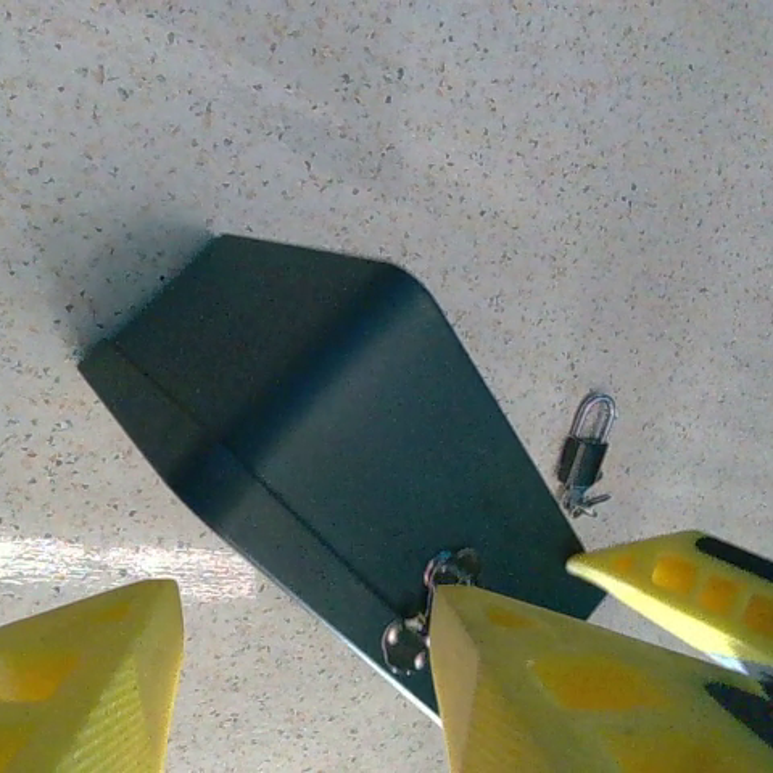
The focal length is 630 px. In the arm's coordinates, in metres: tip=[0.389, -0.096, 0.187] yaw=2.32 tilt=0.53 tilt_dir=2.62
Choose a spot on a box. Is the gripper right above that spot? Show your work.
Box: at (313, 403)
Going straight down, the gripper lands at: (178, 463)
Gap right in the picture ≈ 0.031 m
Gap up in the picture ≈ 0.012 m
Picture right, in the arm's axes = (cos(yaw), sin(yaw)) = (cos(2.32), sin(2.32)) = (-0.681, 0.732)
Picture up, in the arm's axes = (-sin(yaw), cos(yaw)) = (-0.732, -0.681)
Move = gap right * picture right + gap up * picture up = 0.031 * (-0.681, 0.732) + 0.012 * (-0.732, -0.681) = (-0.030, 0.015) m
New position = tip + move = (0.389, -0.096) + (-0.030, 0.015) = (0.359, -0.081) m
Distance to move = sqrt((-0.030)^2 + 0.015^2) = 0.034 m
Lined up (within 0.02 m)? 0.034 >= 0.02, so no
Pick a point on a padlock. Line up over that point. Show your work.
Padlock: at (585, 451)
Going straight down, the gripper lands at: (178, 463)
Gap right in the picture ≈ 0.285 m
Gap up in the picture ≈ -0.100 m
Picture right, in the arm's axes = (cos(yaw), sin(yaw)) = (cos(2.32), sin(2.32)) = (-0.681, 0.732)
Picture up, in the arm's axes = (-sin(yaw), cos(yaw)) = (-0.732, -0.681)
Move = gap right * picture right + gap up * picture up = 0.285 * (-0.681, 0.732) + (-0.100) * (-0.732, -0.681) = (-0.121, 0.277) m
New position = tip + move = (0.389, -0.096) + (-0.121, 0.277) = (0.268, 0.181) m
Distance to move = sqrt((-0.121)^2 + 0.277^2) = 0.302 m
Already lined up (within 0.02 m)? 0.302 >= 0.02, so no
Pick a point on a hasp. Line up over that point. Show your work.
Hasp: at (395, 648)
Going straight down, the gripper lands at: (178, 463)
Gap right in the picture ≈ 0.053 m
Gap up in the picture ≈ -0.062 m
Picture right, in the arm's axes = (cos(yaw), sin(yaw)) = (cos(2.32), sin(2.32)) = (-0.681, 0.732)
Picture up, in the arm's axes = (-sin(yaw), cos(yaw)) = (-0.732, -0.681)
Move = gap right * picture right + gap up * picture up = 0.053 * (-0.681, 0.732) + (-0.062) * (-0.732, -0.681) = (0.009, 0.081) m
New position = tip + move = (0.389, -0.096) + (0.009, 0.081) = (0.398, -0.015) m
Distance to move = sqrt(0.009^2 + 0.081^2) = 0.081 m
Already lined up (within 0.02 m)? 0.081 >= 0.02, so no
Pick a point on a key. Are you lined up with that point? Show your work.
Key: at (590, 503)
Going straight down, the gripper lands at: (178, 463)
Gap right in the picture ≈ 0.310 m
Gap up in the picture ≈ -0.147 m
Picture right, in the arm's axes = (cos(yaw), sin(yaw)) = (cos(2.32), sin(2.32)) = (-0.681, 0.732)
Picture up, in the arm's axes = (-sin(yaw), cos(yaw)) = (-0.732, -0.681)
Move = gap right * picture right + gap up * picture up = 0.310 * (-0.681, 0.732) + (-0.147) * (-0.732, -0.681) = (-0.104, 0.327) m
New position = tip + move = (0.389, -0.096) + (-0.104, 0.327) = (0.285, 0.231) m
Distance to move = sqrt((-0.104)^2 + 0.327^2) = 0.343 m
Lined up (within 0.02 m)? 0.343 >= 0.02, so no
